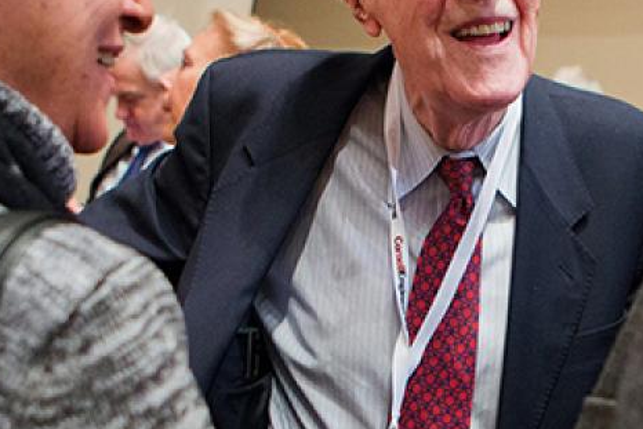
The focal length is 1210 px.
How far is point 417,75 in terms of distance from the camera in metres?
2.26

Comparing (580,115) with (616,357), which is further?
(580,115)

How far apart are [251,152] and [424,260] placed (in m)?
0.41

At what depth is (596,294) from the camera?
2.05 m

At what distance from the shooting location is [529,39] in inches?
90.8

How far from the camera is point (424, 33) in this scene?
89.4 inches

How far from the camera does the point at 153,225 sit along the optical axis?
2.39 m

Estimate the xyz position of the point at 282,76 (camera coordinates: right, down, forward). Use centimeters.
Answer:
(-8, -28, 242)

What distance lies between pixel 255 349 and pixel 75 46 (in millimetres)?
993

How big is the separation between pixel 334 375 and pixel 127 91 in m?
3.10

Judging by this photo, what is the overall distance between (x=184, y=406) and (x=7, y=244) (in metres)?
0.21

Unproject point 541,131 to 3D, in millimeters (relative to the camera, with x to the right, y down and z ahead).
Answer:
(409, -153, 2215)

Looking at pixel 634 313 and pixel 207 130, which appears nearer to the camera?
pixel 634 313

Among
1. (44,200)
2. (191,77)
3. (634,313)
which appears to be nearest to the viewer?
(634,313)

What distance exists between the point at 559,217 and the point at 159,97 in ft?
10.2

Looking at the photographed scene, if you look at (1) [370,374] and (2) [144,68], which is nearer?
(1) [370,374]

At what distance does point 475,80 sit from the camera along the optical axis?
2.15 m

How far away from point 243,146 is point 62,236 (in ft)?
4.18

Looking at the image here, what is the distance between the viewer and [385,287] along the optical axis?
214 centimetres

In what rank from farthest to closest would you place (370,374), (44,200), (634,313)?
(370,374) → (44,200) → (634,313)

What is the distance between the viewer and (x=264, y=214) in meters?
2.21

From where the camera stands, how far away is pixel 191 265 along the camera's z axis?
2.24m

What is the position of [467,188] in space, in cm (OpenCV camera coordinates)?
(26, -5, 216)
